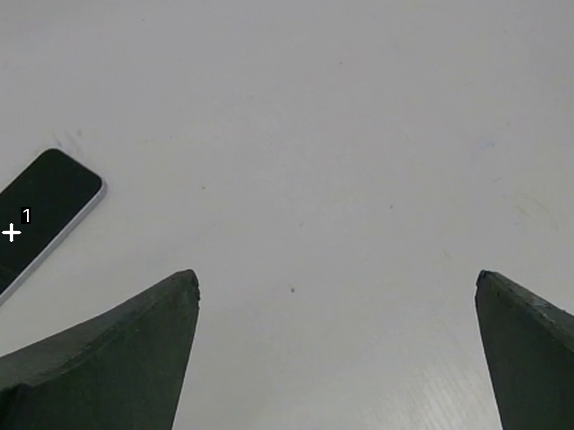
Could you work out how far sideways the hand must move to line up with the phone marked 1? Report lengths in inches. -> Left by 10.4 inches
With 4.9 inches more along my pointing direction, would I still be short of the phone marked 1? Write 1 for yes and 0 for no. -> 1
